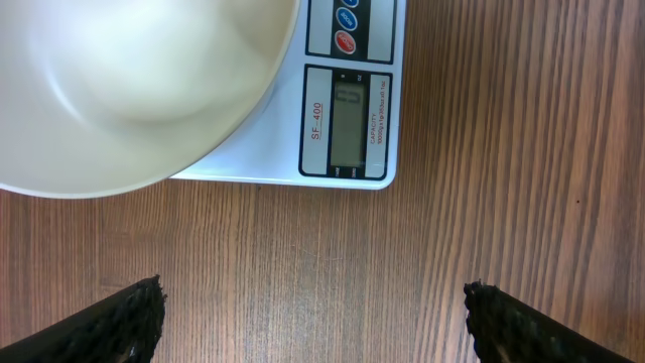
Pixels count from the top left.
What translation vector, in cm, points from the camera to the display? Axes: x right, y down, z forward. [1.5, -4.0, 20.3]
